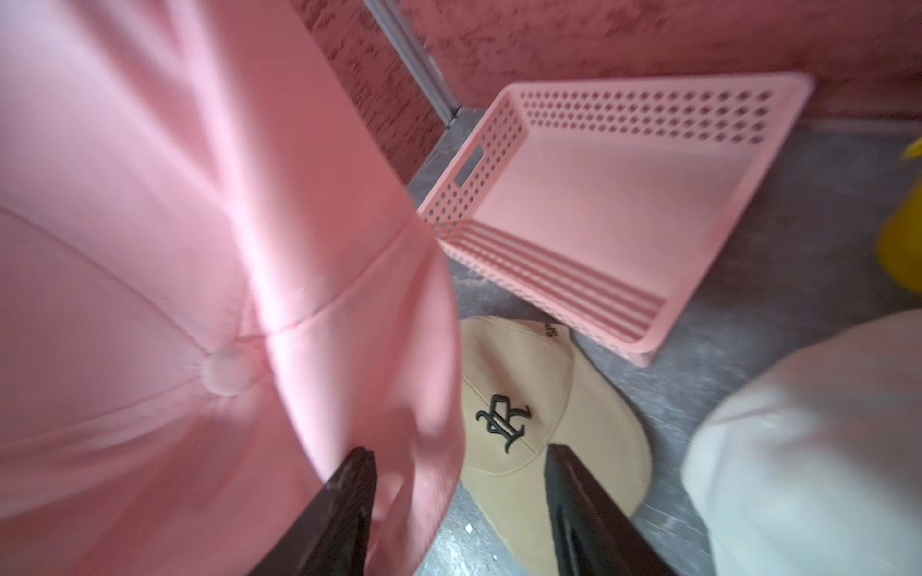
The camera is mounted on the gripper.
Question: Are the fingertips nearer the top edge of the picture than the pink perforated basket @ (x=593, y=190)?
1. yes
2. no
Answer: 2. no

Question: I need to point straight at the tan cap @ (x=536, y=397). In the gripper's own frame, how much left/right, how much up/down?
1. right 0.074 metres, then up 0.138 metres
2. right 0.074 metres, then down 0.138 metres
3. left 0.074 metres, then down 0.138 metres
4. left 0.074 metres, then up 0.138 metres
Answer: 2. right 0.074 metres, then down 0.138 metres

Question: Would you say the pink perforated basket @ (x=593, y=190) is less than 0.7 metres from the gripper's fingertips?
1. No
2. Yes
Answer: 2. Yes

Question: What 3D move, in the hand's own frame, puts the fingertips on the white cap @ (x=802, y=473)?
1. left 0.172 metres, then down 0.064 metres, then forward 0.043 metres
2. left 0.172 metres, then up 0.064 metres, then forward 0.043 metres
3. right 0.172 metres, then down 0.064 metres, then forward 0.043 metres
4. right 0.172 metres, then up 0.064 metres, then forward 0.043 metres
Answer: 3. right 0.172 metres, then down 0.064 metres, then forward 0.043 metres

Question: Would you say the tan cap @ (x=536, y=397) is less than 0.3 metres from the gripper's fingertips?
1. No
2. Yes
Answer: 2. Yes

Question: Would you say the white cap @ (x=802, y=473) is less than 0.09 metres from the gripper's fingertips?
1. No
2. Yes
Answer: 1. No

